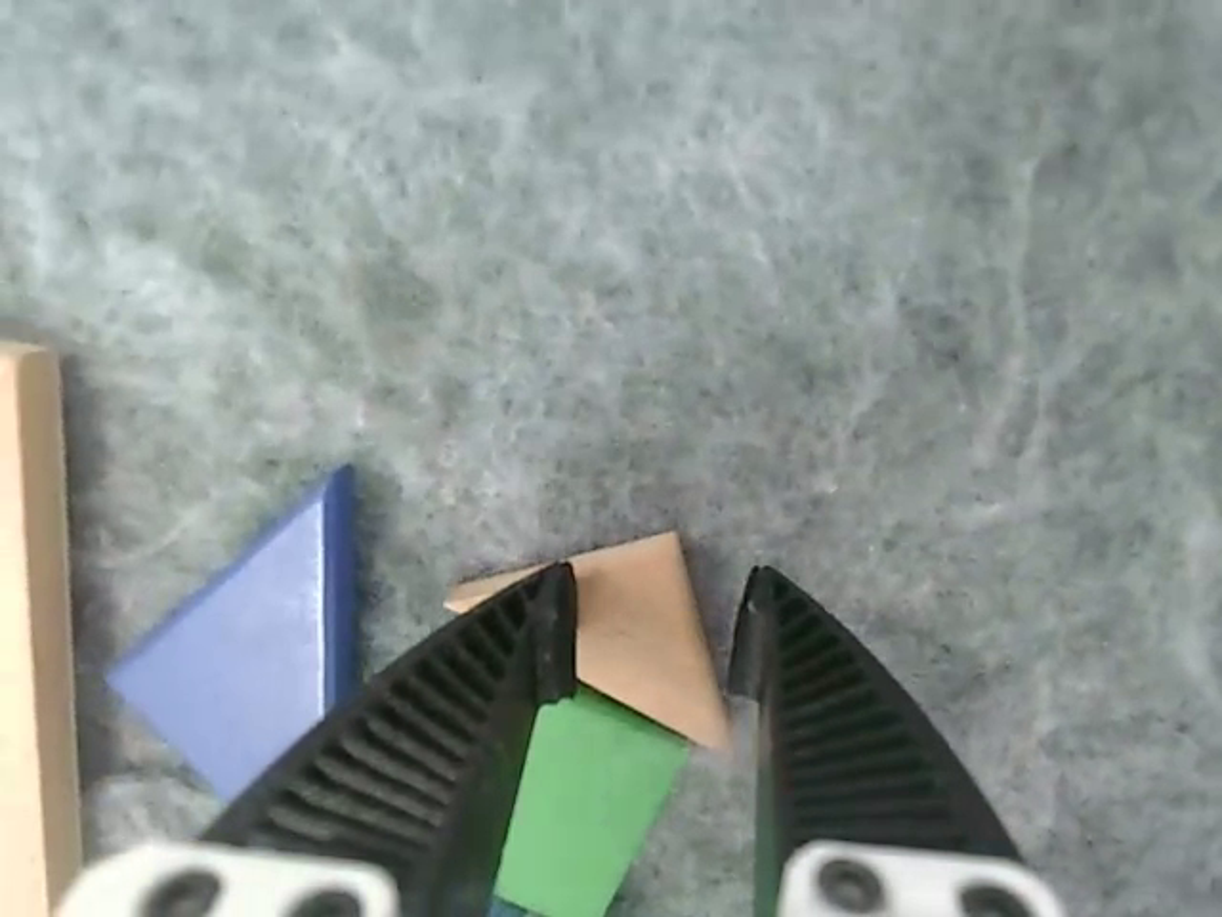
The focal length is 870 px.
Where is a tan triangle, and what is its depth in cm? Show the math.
Pixel: (640, 633)
Edges: (611, 546), (659, 721)
Span in pixels = sqrt((659 - 611)**2 + (721 - 546)**2) = 181 px
True span ~ 2.7 cm
Distance from the camera = focal length * true span / span in pixels = 870 * 2.7 / 181 = 13.0 cm
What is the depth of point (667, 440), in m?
0.125
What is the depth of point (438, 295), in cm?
11.9
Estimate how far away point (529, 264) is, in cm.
11.8
